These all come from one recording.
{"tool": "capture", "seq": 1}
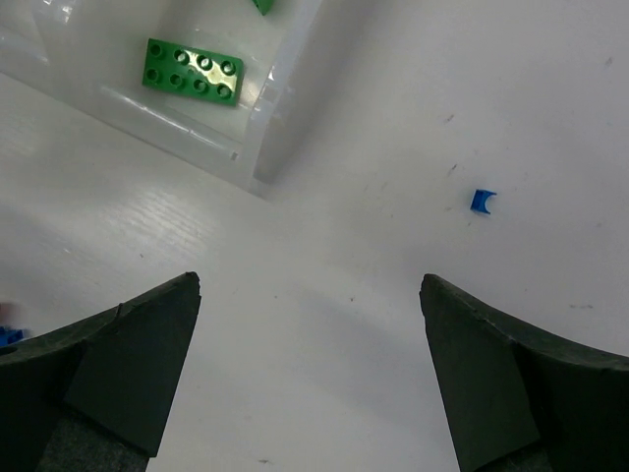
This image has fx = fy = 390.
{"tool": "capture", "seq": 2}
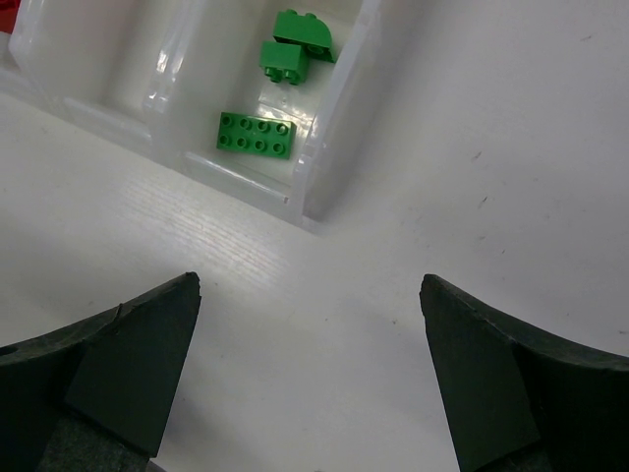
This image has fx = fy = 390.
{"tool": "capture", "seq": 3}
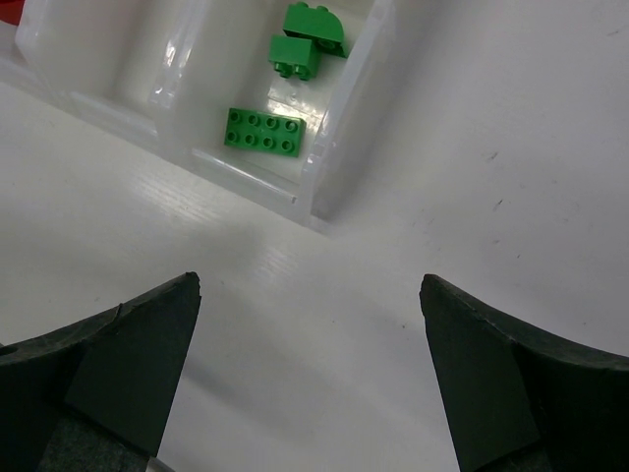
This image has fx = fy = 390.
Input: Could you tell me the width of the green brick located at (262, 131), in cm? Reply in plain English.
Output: Width-wise, the green brick located at (262, 131) comes in at 3.2 cm.
